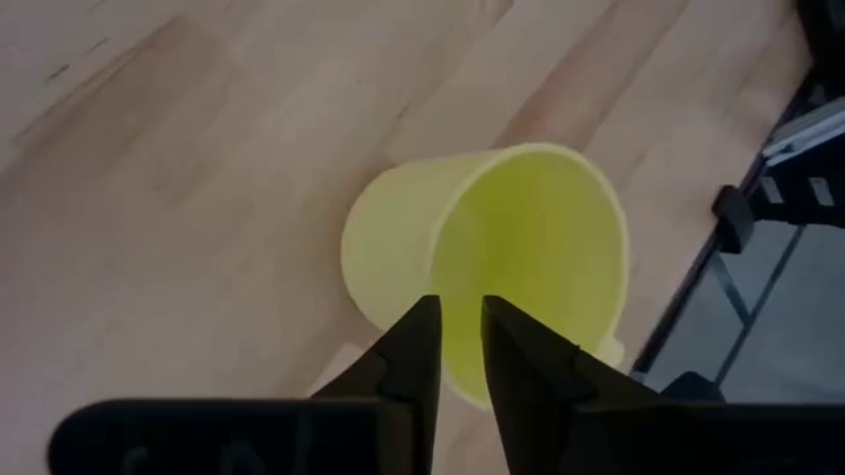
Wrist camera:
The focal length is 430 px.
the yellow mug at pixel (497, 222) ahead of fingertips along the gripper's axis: 0.09m
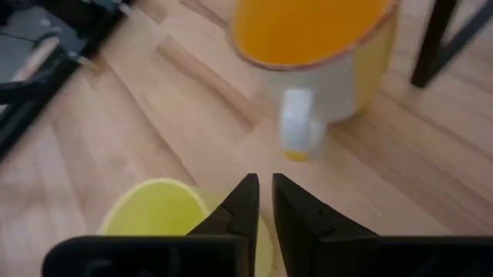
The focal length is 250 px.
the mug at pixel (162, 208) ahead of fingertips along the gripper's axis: 0.04m
